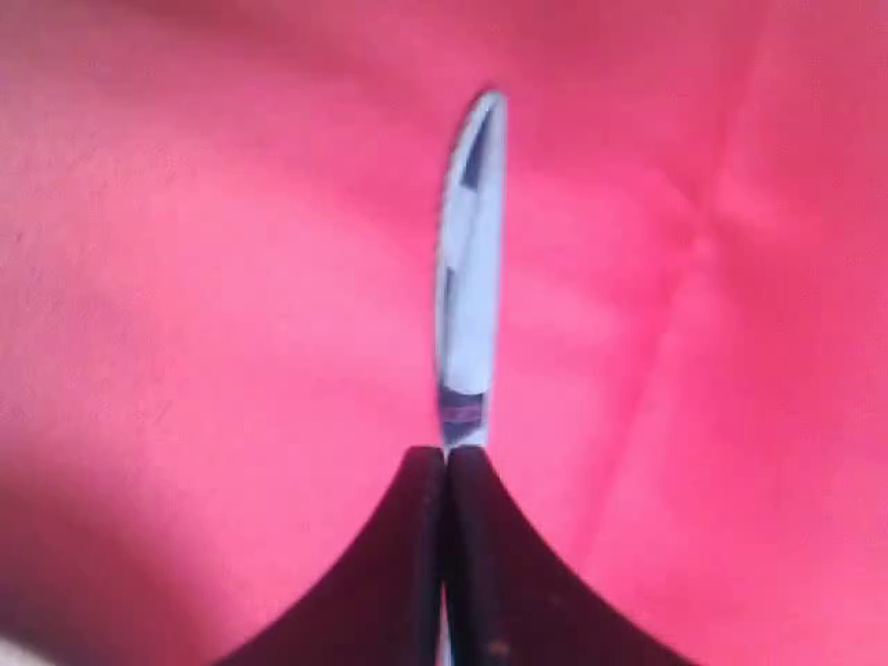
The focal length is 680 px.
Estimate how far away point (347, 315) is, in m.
0.174
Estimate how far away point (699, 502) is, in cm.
19.7
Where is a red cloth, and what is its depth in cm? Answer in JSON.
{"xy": [224, 172], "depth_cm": 16.4}
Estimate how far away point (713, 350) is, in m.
0.197
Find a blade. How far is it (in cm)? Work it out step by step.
Position in the image: (466, 290)
Edge pixels: (438, 268), (499, 271)
Span in pixels = √((499 − 438)² + (271 − 268)²) = 61 px
Actual span ≈ 1.6 cm
Distance = focal length × actual span ÷ span in pixels = 680 × 1.6 ÷ 61 = 17.8 cm
